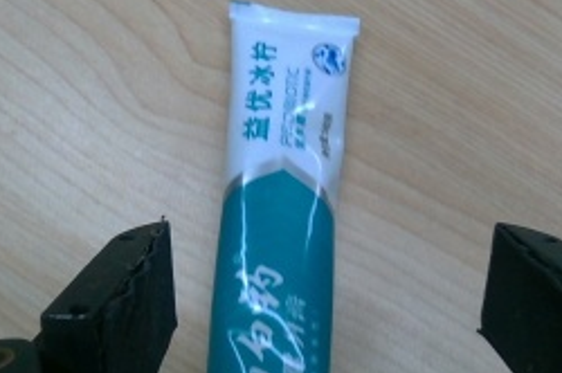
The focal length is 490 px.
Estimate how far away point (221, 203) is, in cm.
15.9
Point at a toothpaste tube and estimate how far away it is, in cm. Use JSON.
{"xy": [268, 338], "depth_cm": 12.7}
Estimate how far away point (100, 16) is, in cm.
17.3
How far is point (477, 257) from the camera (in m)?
0.16
